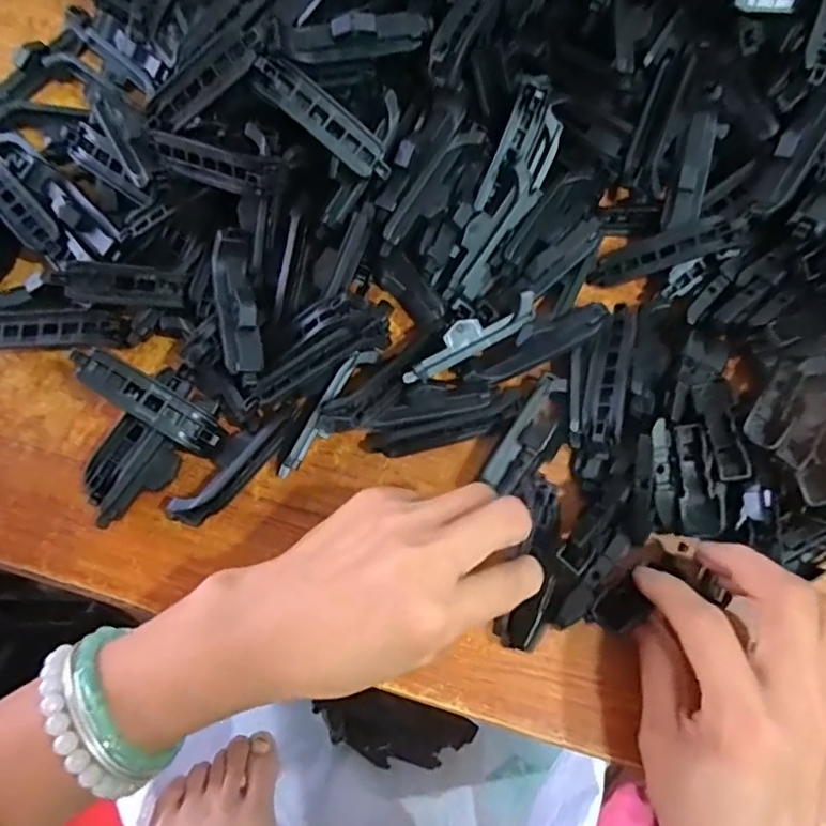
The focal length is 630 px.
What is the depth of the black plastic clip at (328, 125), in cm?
29.1
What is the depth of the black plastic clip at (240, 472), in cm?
29.8
